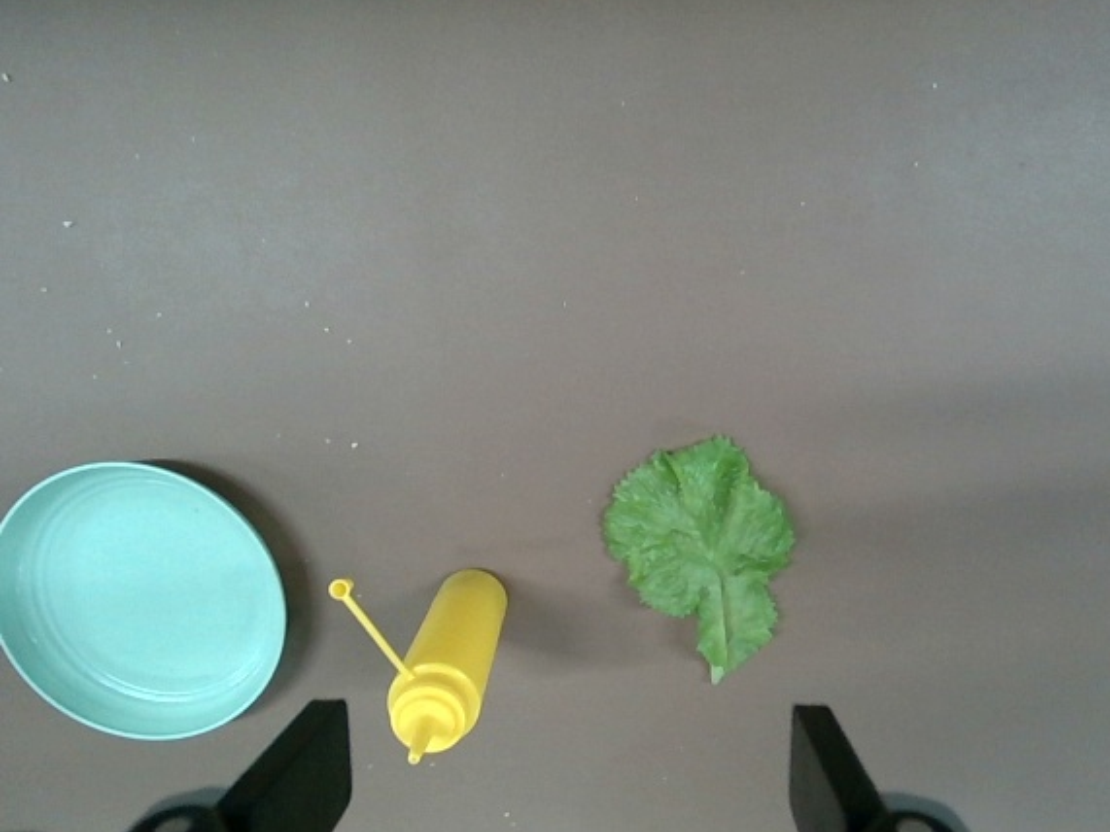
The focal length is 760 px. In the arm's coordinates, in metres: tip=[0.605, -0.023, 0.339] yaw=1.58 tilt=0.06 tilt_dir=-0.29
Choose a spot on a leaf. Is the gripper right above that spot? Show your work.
Leaf: pixel (702, 537)
Where the gripper would land: (614, 448)
Gap right in the picture: about 0.057 m
Gap up in the picture: about -0.059 m
Picture right, in the arm's axes = (cos(yaw), sin(yaw)) = (cos(1.58), sin(1.58)) = (-0.009, 1.000)
Picture up, in the arm's axes = (-sin(yaw), cos(yaw)) = (-1.000, -0.009)
Move = gap right * picture right + gap up * picture up = 0.057 * (-0.009, 1.000) + (-0.059) * (-1.000, -0.009) = (0.058, 0.058) m
Target = tip + move = (0.605, -0.023) + (0.058, 0.058) = (0.663, 0.035) m
Distance to move = sqrt(0.058^2 + 0.058^2) = 0.082 m
Lined up (within 0.02 m)? 0.082 >= 0.02, so no
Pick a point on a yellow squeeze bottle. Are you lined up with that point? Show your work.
Yellow squeeze bottle: pixel (438, 687)
Where the gripper would land: (614, 448)
Gap right in the picture: about -0.086 m
Gap up in the picture: about -0.094 m
Picture right, in the arm's axes = (cos(yaw), sin(yaw)) = (cos(1.58), sin(1.58)) = (-0.009, 1.000)
Picture up, in the arm's axes = (-sin(yaw), cos(yaw)) = (-1.000, -0.009)
Move = gap right * picture right + gap up * picture up = -0.086 * (-0.009, 1.000) + (-0.094) * (-1.000, -0.009) = (0.095, -0.085) m
Target = tip + move = (0.605, -0.023) + (0.095, -0.085) = (0.700, -0.108) m
Distance to move = sqrt(0.095^2 + (-0.085)^2) = 0.127 m
Lined up (within 0.02 m)? 0.127 >= 0.02, so no
